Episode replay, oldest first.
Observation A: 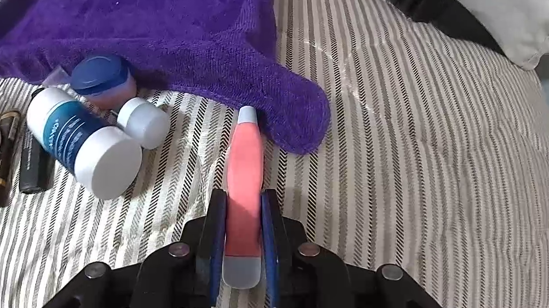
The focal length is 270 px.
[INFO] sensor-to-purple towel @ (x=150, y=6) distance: 0.206 m
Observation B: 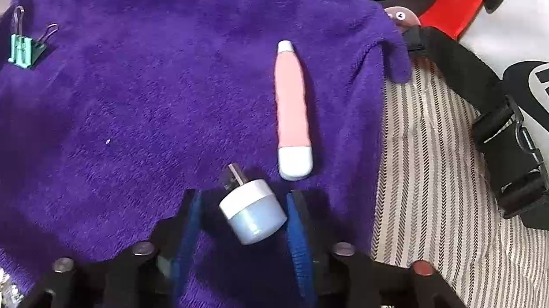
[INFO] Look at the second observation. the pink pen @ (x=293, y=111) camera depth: 0.139 m
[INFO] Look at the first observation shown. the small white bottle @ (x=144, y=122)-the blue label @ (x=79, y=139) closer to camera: the blue label
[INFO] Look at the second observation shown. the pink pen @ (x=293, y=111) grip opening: 0.016 m
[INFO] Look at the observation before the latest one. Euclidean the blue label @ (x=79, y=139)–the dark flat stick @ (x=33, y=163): 0.062 m
